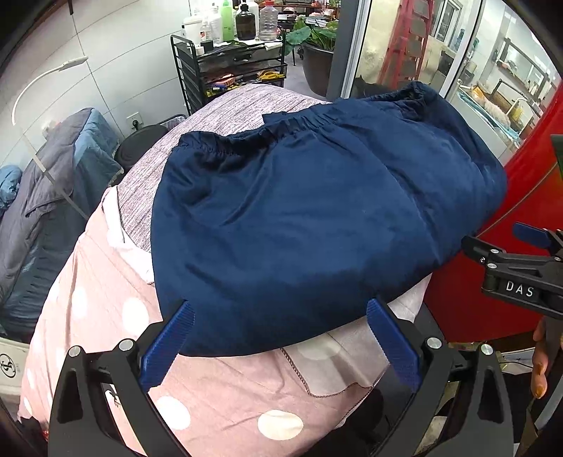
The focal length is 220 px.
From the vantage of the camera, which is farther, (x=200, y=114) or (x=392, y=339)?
(x=200, y=114)

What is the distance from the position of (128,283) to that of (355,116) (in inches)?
19.49

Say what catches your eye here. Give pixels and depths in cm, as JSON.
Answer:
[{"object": "navy garment", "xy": [317, 217], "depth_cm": 21.8}, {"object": "pink sheet", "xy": [116, 316], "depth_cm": 31.5}]

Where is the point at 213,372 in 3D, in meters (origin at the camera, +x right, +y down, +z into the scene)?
(-0.108, 0.223, 0.290)

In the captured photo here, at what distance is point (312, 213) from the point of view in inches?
8.70

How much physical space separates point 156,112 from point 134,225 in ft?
3.35

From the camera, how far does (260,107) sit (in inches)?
17.23

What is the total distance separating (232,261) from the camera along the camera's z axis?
0.20m

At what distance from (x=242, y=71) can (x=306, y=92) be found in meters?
1.77

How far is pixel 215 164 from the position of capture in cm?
25.5

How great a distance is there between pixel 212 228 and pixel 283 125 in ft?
0.56

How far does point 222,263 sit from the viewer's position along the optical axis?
0.20 m

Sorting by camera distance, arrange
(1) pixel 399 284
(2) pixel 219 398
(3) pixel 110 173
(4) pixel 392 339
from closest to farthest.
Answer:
(4) pixel 392 339 → (1) pixel 399 284 → (2) pixel 219 398 → (3) pixel 110 173

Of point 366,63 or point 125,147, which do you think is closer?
point 125,147

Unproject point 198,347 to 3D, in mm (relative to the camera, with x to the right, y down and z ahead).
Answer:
(-85, 120, 196)

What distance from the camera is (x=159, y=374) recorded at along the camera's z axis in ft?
0.21

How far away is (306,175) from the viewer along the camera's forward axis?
244 mm

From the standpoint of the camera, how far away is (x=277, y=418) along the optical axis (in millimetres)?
258
